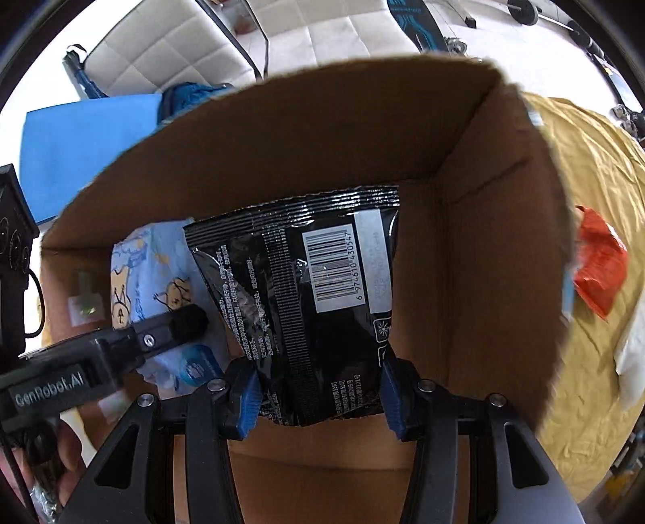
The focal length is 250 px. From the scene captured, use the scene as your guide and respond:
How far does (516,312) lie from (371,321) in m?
0.052

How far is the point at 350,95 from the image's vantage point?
61mm

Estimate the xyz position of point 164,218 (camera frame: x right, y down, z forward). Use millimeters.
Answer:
(-111, -38, 149)

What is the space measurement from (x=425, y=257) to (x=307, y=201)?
9.7cm

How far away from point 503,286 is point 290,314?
0.254 feet

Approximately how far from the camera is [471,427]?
53mm

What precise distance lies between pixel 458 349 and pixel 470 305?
35mm

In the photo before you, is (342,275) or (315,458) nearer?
(342,275)

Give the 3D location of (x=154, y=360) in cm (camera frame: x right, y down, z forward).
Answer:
(-7.8, 4.1, 9.2)

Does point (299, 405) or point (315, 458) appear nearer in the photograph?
point (299, 405)

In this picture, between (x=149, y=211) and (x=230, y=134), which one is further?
(x=149, y=211)

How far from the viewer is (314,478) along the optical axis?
0.525ft

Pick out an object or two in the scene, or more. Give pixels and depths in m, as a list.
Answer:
- box (503, 250): 0.071 m
- black pack (315, 306): 0.075 m

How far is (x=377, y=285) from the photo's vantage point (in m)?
0.075

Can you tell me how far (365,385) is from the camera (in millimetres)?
87

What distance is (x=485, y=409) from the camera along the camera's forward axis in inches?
2.10

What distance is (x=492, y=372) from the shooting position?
0.270 feet

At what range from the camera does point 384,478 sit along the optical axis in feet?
0.490
